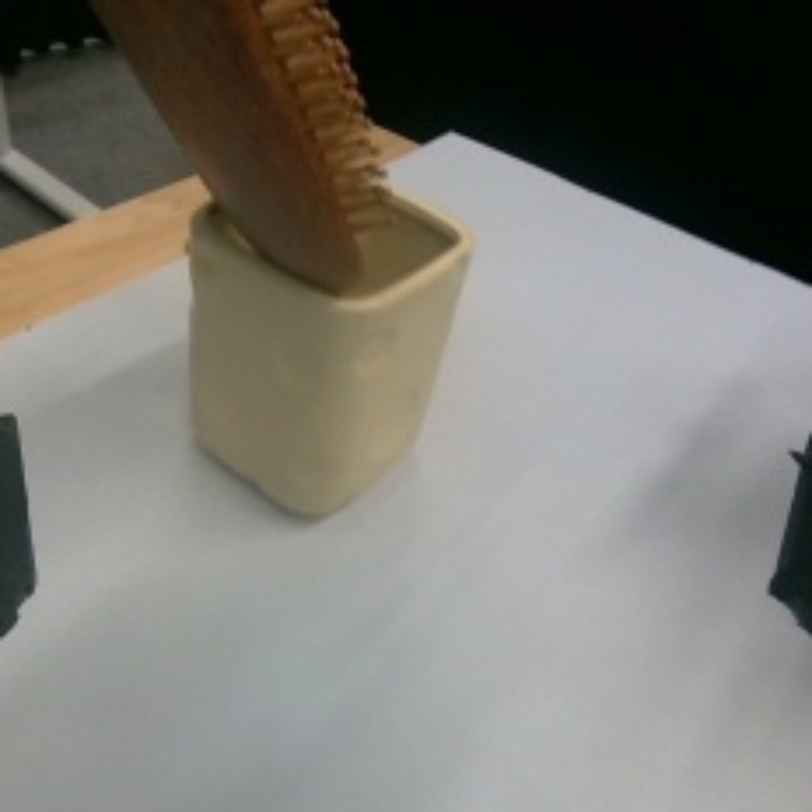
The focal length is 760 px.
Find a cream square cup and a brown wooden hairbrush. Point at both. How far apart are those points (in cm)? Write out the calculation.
Cream square cup: at (323, 358), depth ≈ 24.9 cm
Brown wooden hairbrush: at (257, 120), depth ≈ 18.7 cm
Difference in the image plane ≈ 5.6 cm
Depth difference = 24.9 - 18.7 = 6.2 cm
Straight-line distance = sqrt(difference in the image plane^2 + depth difference^2) = sqrt(5.6^2 + 6.2^2) = 8.4 cm
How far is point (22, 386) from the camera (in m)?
0.347
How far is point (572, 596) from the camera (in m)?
0.303
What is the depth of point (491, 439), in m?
0.364
